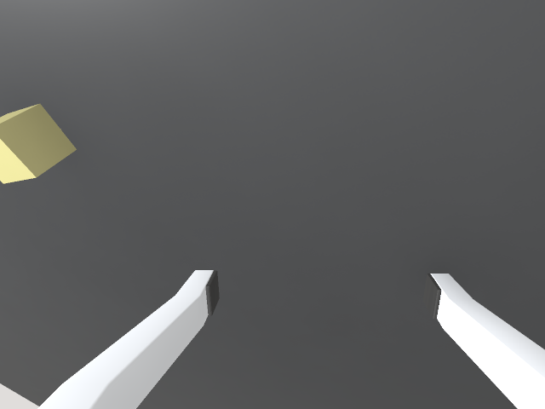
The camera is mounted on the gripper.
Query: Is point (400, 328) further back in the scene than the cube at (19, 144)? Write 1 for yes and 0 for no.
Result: 1
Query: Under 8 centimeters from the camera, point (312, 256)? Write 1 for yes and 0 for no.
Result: 0
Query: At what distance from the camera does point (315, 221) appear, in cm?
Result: 17 centimeters.
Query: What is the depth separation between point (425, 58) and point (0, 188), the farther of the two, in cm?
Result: 13 centimeters.
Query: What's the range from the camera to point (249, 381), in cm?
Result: 34 centimeters.
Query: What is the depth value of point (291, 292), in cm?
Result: 22 centimeters.
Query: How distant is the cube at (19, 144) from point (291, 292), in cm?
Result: 16 centimeters.
